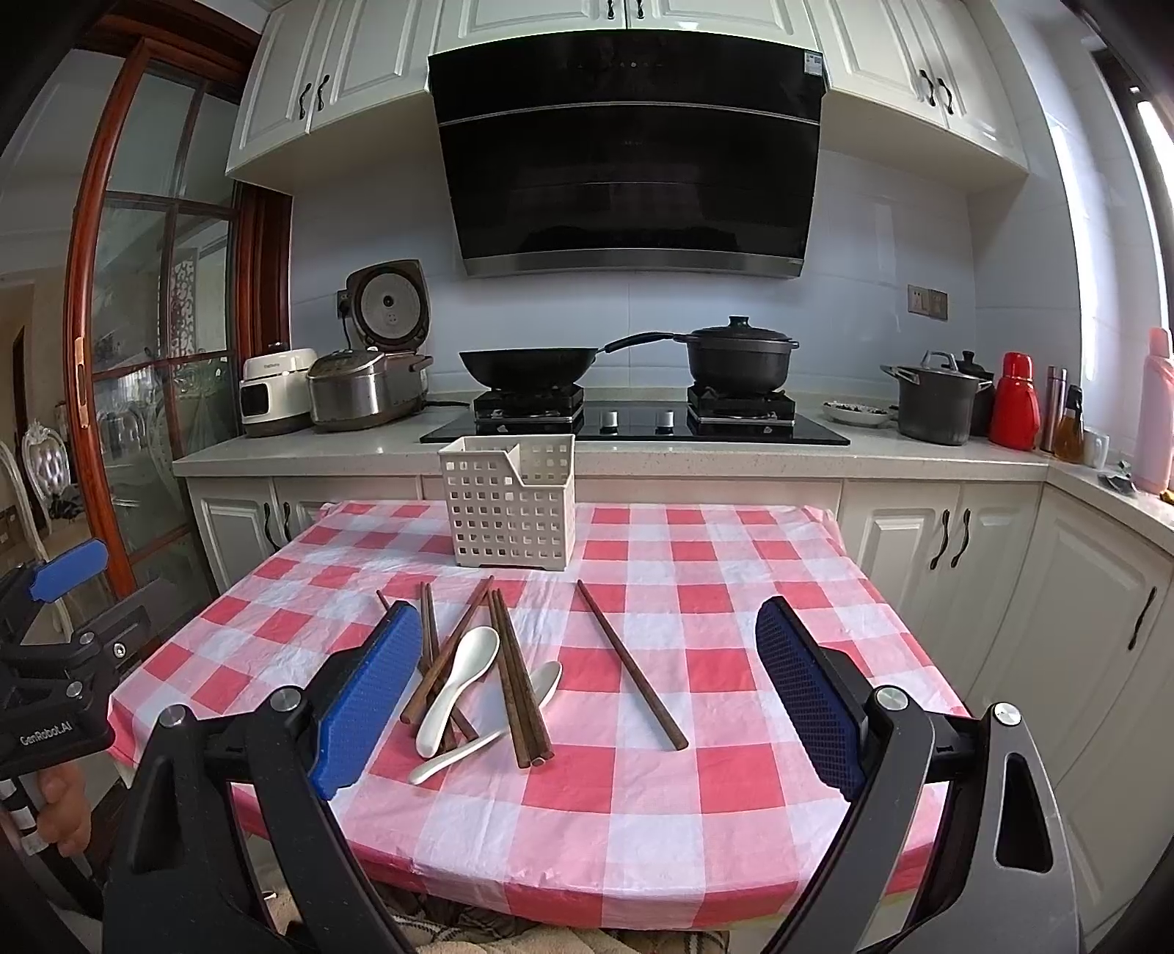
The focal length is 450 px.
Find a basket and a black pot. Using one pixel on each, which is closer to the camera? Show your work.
Basket: at (507, 488), depth ≈ 50.0 cm
Black pot: at (935, 405), depth ≈ 73.3 cm
Compare the depths: 50.0 < 73.3
Closer: basket
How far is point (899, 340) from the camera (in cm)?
111.8
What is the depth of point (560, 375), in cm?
90.9
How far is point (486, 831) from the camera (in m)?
0.211
